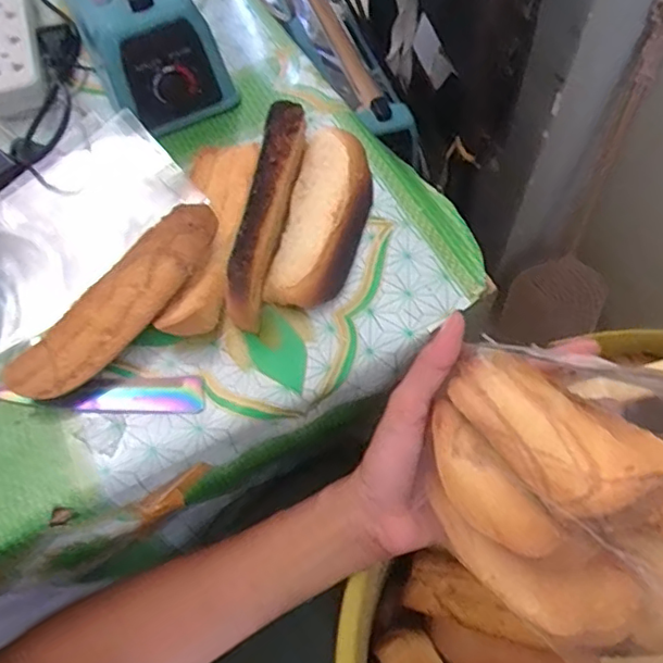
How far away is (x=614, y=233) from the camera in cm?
85.3

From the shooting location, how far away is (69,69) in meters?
0.494

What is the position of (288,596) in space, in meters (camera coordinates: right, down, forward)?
(-0.025, 0.151, 0.368)

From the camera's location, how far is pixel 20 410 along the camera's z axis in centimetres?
35.3

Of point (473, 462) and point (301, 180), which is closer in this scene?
point (473, 462)

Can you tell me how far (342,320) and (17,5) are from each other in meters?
0.389

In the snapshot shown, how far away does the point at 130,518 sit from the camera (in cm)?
36.4

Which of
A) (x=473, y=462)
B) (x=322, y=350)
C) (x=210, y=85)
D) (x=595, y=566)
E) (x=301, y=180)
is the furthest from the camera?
(x=210, y=85)

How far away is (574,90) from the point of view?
690 millimetres

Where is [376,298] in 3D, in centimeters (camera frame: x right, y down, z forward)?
(2.6, -1.9, 37.7)

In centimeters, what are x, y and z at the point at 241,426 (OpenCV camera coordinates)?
(-4.8, 5.1, 34.4)

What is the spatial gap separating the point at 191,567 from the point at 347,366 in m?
0.146

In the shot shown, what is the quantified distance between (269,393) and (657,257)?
0.674 m

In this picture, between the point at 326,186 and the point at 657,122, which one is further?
the point at 657,122

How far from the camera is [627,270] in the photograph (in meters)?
0.869

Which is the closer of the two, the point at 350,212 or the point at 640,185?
the point at 350,212

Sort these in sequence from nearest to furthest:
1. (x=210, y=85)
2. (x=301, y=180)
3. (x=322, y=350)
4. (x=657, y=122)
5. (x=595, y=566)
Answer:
(x=595, y=566)
(x=322, y=350)
(x=301, y=180)
(x=210, y=85)
(x=657, y=122)

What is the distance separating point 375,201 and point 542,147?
1.387 ft

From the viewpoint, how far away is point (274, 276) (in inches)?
14.48

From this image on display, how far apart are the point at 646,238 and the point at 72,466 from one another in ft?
2.485

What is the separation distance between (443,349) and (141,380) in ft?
0.548

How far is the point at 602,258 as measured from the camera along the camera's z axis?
88.5 centimetres

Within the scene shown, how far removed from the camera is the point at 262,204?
0.366 m
